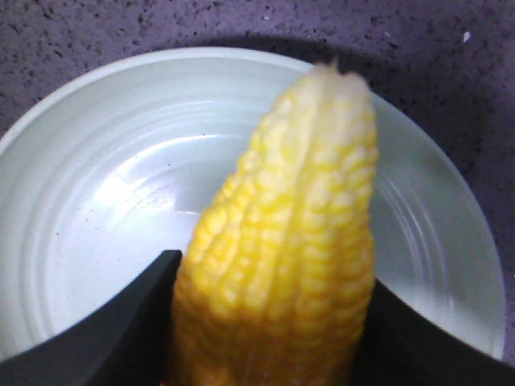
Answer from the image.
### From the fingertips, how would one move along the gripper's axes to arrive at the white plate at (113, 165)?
54 mm to the left, then 22 mm up, then 43 mm forward.

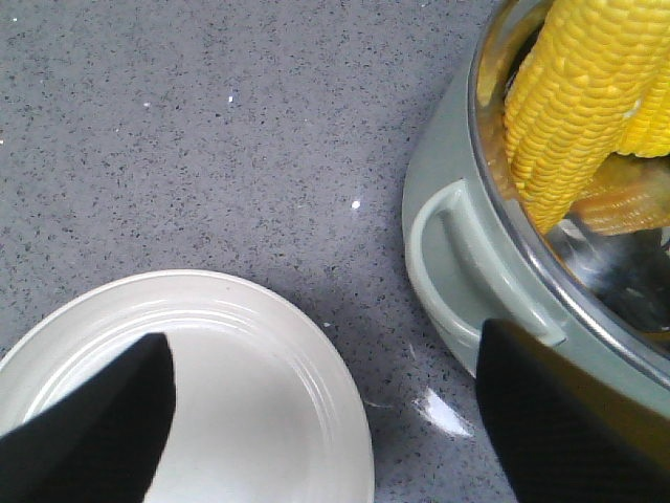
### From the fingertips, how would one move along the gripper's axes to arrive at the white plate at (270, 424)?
25 mm to the left, then 125 mm down, then 117 mm forward.

